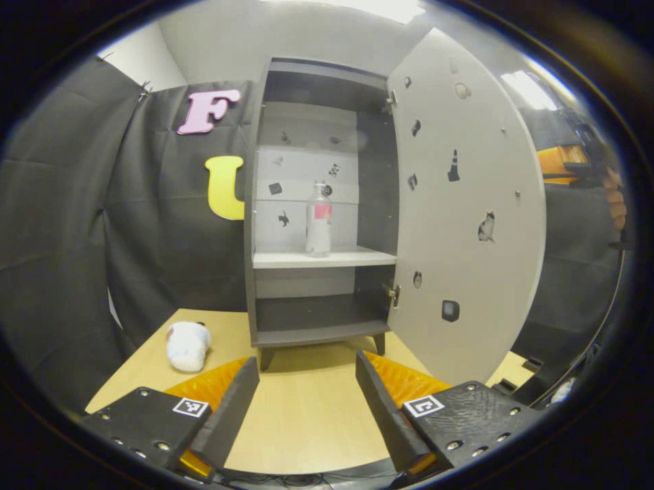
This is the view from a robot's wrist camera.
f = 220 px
The cabinet door at [465, 204] has a depth from the camera of 308 millimeters.
The spot at [174, 153] sits deeper in the scene than the spot at [353, 370], by 228 millimeters.
Between the table at [308, 407] and the spot at [377, 170], the one that comes first in depth is the table at [308, 407].
